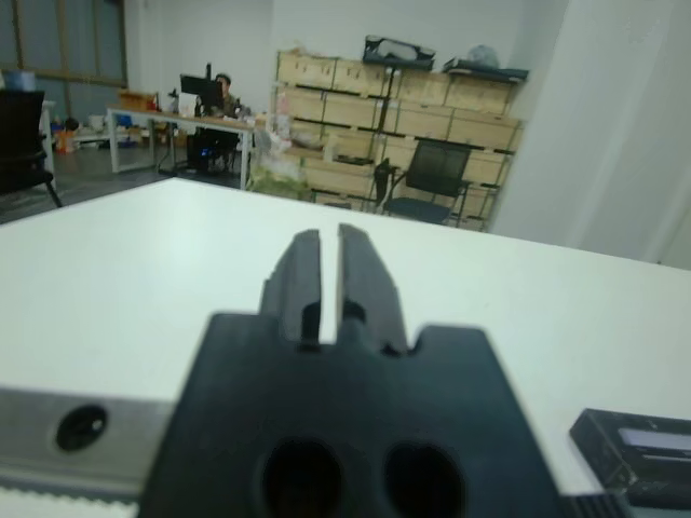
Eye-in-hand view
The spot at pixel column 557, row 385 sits 0.28 metres from the camera.
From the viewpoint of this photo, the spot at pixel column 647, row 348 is 0.36 metres away.
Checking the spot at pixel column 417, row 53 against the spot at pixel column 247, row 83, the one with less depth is the spot at pixel column 417, row 53.
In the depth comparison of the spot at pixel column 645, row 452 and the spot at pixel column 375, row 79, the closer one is the spot at pixel column 645, row 452.
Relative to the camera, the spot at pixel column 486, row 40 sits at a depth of 3.08 metres.
